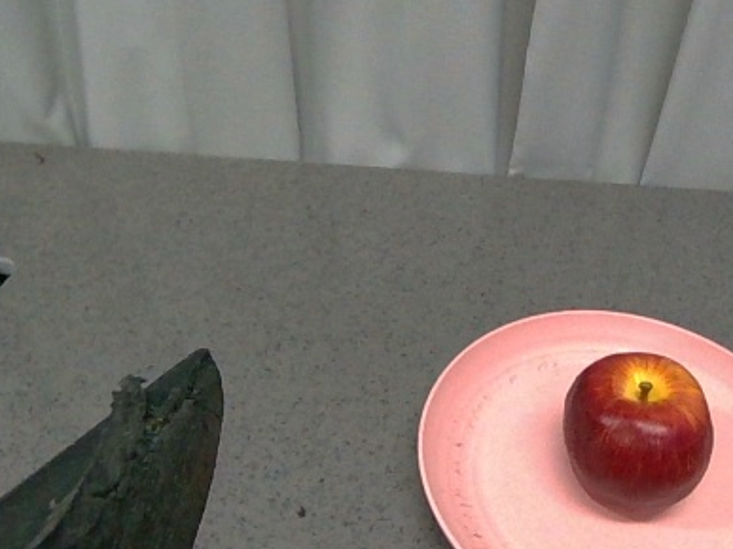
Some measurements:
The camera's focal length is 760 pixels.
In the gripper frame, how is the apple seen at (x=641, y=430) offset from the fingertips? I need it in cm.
7.8 cm to the right, then 19.8 cm down, then 19.2 cm forward
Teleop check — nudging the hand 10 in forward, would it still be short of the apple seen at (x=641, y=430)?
No
